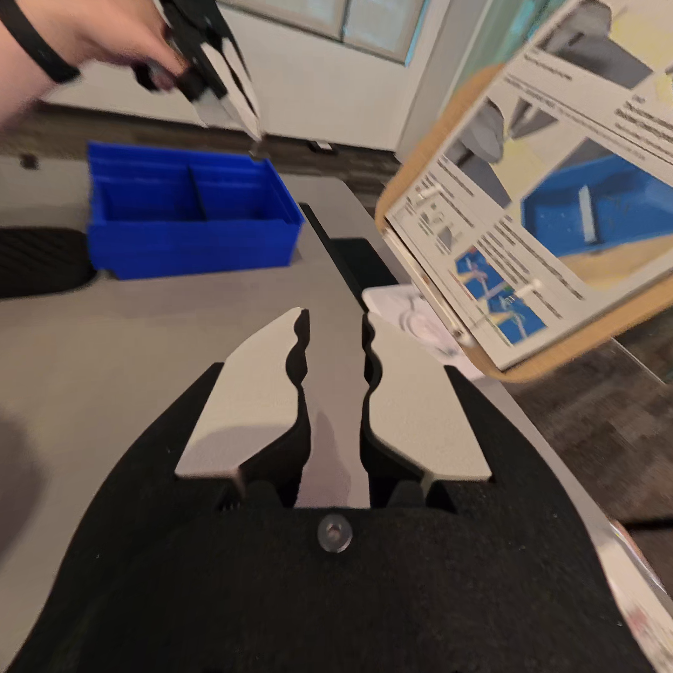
depth reading for pixel (x=541, y=19):
115 in
camera-to-pixel (x=101, y=463) distance:
11 in
range delta pixel (x=483, y=27) minus pixel (x=278, y=465):
94 in
measured distance pixel (x=278, y=465) to pixel (x=101, y=463):
13 in
